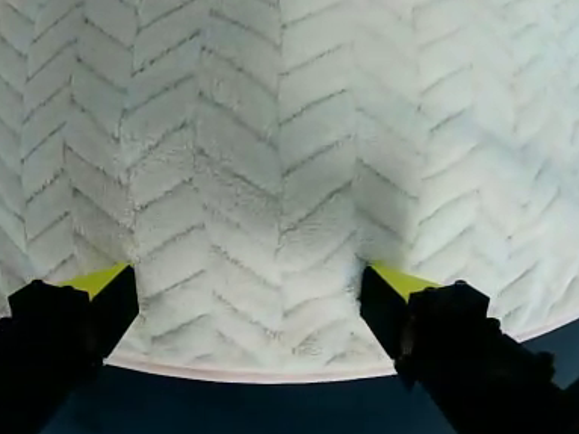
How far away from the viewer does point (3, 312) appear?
0.104 metres

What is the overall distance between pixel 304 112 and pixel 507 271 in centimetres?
11.2

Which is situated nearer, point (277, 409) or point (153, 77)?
point (153, 77)

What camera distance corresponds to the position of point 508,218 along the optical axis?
0.112 m

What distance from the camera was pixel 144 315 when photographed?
10.8 cm

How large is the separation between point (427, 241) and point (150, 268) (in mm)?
99

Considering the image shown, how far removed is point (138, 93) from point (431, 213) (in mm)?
112

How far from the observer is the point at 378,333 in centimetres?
9.9

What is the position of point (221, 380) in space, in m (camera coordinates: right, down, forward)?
(-0.025, 0.067, 0.114)

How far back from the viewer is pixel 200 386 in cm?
11.5

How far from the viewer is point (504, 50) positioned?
10.1 cm

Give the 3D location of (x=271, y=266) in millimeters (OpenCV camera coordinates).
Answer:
(-6, 17, 106)

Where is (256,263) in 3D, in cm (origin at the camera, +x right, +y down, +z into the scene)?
(-1.1, 1.6, 10.6)

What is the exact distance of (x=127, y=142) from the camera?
0.319ft

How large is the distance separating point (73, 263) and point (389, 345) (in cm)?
11.7

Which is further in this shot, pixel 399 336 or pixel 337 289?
pixel 337 289

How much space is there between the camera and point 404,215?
0.351 feet

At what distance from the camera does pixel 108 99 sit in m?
0.094

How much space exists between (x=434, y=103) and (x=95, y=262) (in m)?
0.138

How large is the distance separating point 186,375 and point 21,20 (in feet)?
0.560
